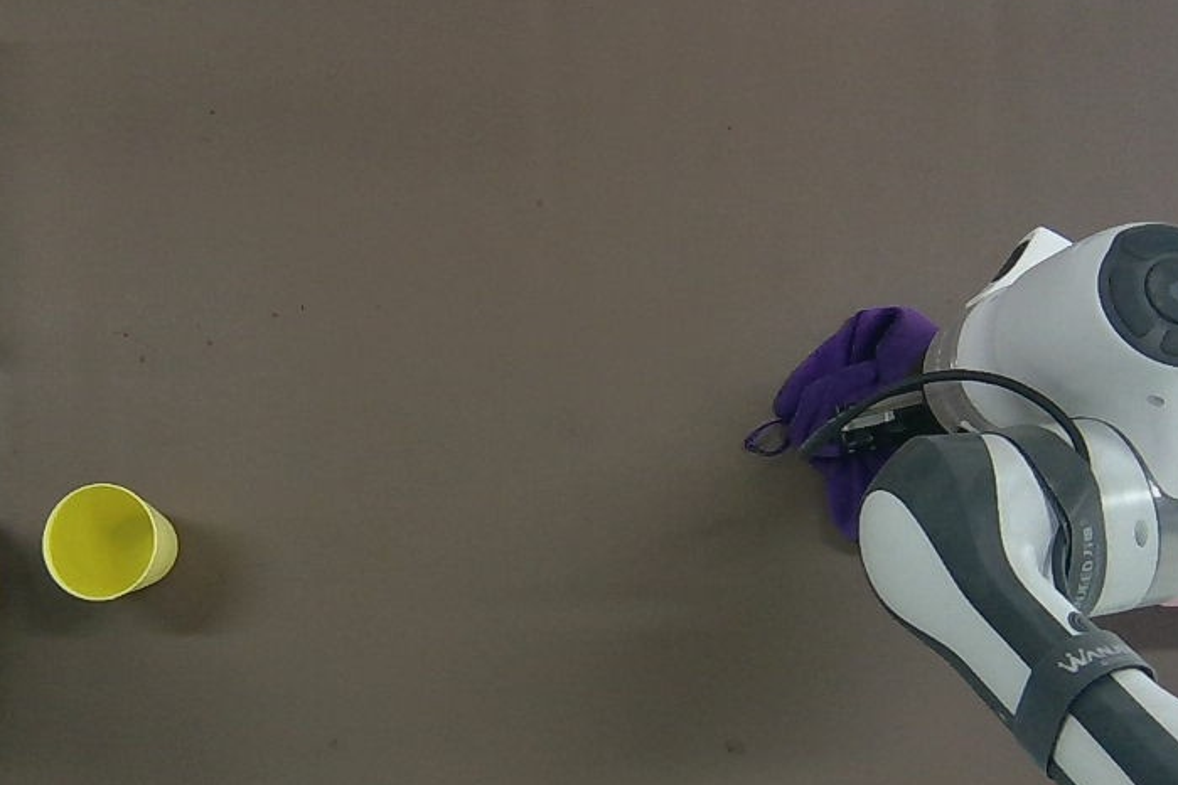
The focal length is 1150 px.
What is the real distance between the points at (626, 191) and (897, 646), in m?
0.397
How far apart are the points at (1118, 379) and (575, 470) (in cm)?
40.9
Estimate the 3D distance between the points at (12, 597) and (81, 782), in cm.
14.4
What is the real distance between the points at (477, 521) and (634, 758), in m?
0.209
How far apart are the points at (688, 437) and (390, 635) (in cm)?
26.5
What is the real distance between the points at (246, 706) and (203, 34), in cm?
51.2
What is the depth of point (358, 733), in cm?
84.0
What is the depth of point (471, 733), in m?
0.838
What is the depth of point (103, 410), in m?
0.853
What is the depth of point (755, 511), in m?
0.849
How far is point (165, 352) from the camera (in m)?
0.857
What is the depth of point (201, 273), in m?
0.871
